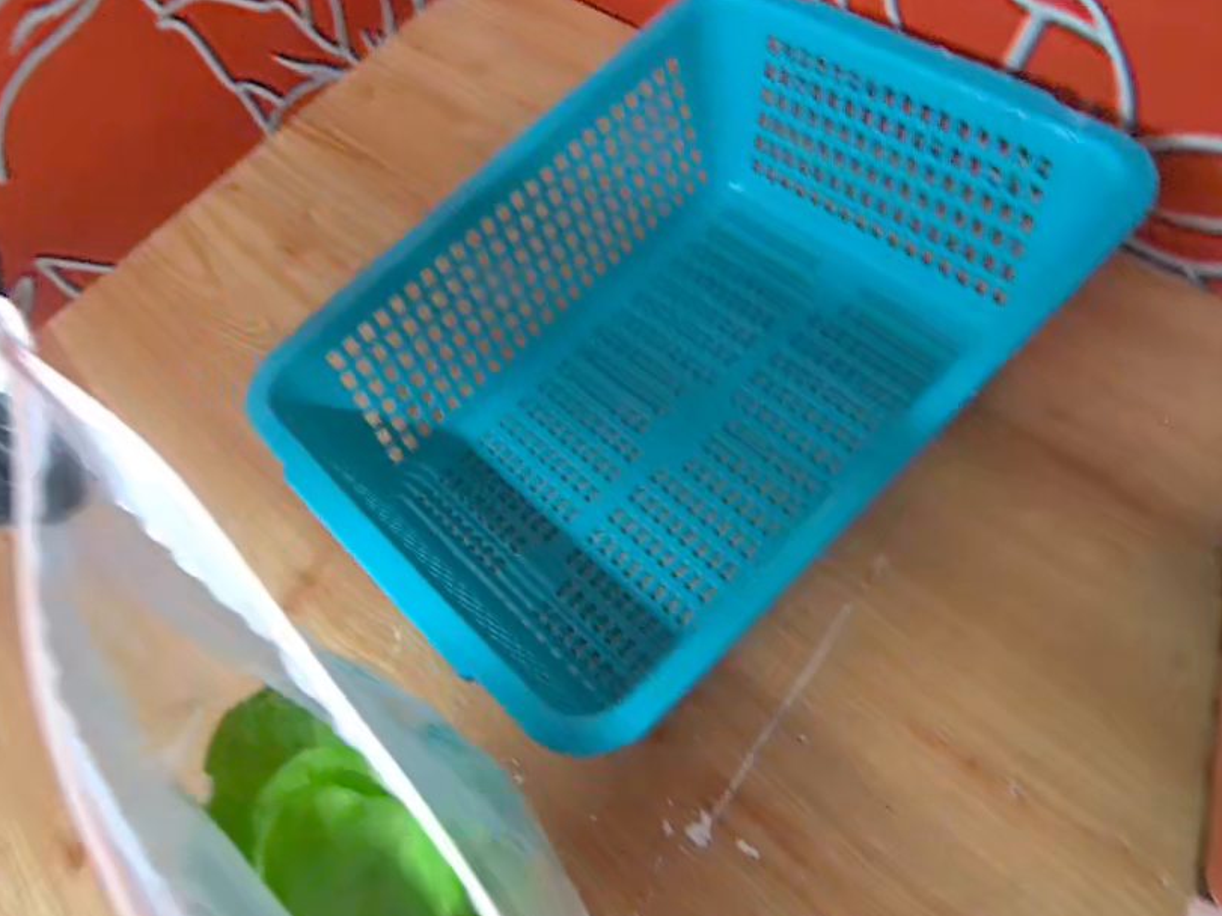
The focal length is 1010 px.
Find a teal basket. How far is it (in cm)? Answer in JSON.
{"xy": [620, 386], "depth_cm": 57.1}
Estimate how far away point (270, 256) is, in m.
0.708
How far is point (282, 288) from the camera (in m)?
0.688
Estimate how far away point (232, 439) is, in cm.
63.3
